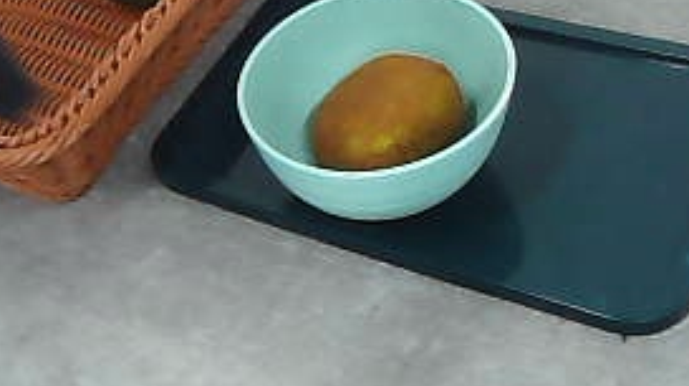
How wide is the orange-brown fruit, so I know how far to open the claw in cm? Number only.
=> 7.0
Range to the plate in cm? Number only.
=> 49.4
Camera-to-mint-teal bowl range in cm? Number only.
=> 52.6
